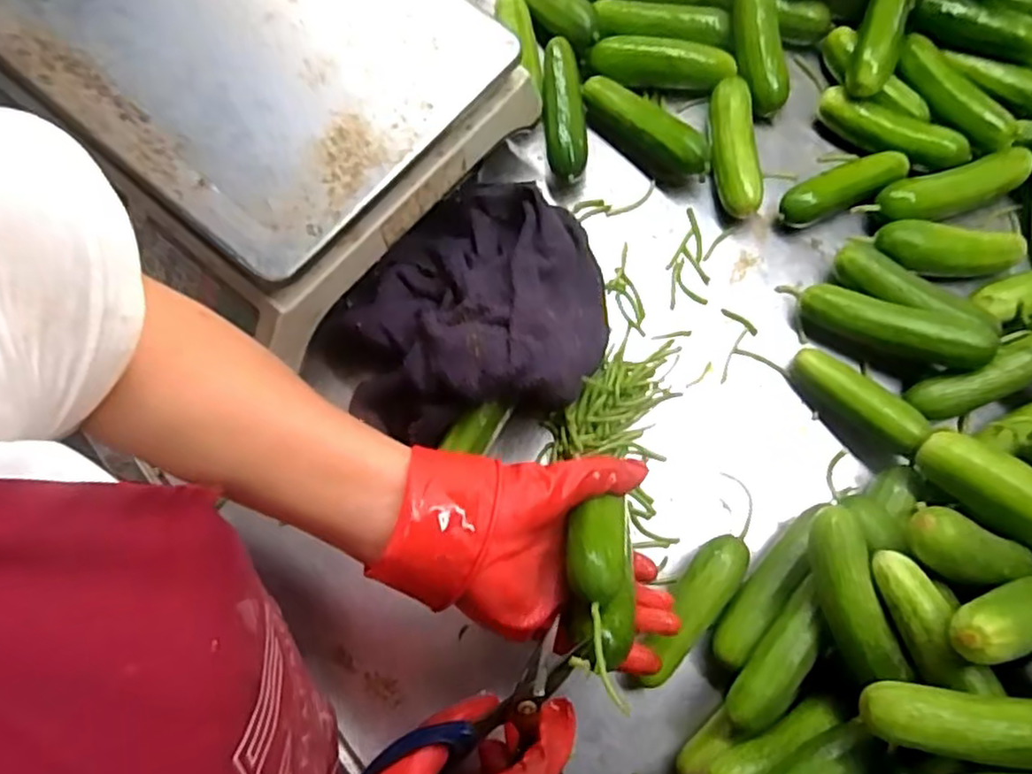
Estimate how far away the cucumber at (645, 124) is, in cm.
52.6
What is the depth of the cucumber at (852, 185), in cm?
52.1
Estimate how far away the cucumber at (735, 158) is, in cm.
53.2
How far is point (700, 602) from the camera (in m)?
0.42
